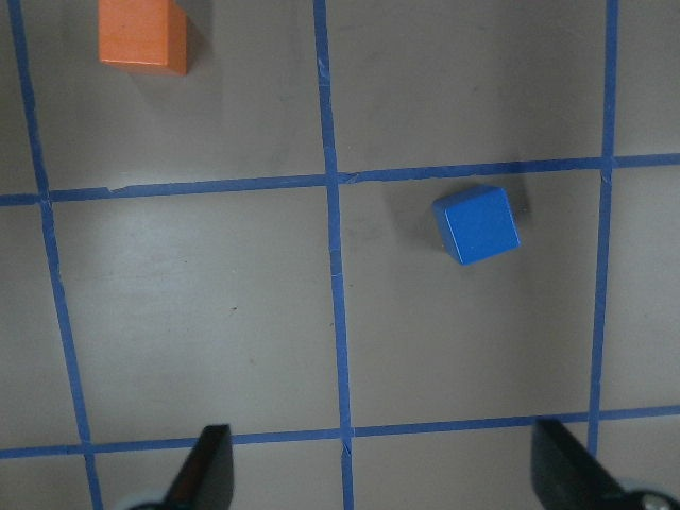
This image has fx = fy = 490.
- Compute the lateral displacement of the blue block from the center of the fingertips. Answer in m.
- right: 0.089 m
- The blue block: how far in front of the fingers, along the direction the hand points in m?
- roughly 0.227 m
